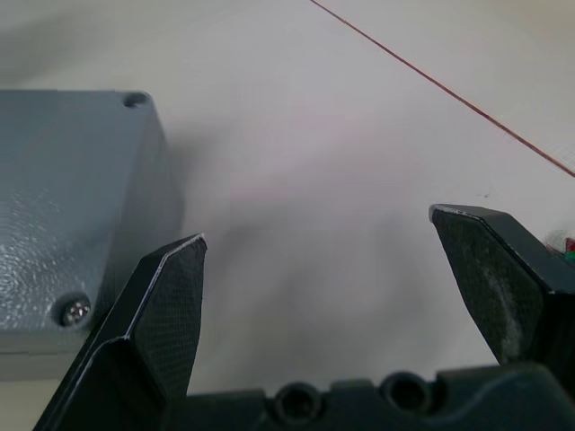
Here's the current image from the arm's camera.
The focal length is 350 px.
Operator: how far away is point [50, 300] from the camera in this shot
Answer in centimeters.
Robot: Close to 7.7 cm.
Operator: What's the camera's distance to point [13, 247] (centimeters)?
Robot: The camera is 8.3 cm from point [13, 247].
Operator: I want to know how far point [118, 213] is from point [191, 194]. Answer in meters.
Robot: Roughly 0.070 m in a straight line.
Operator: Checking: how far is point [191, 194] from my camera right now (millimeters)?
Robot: That's 155 mm.
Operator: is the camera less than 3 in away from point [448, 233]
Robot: nope
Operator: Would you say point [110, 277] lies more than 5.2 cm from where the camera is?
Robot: yep
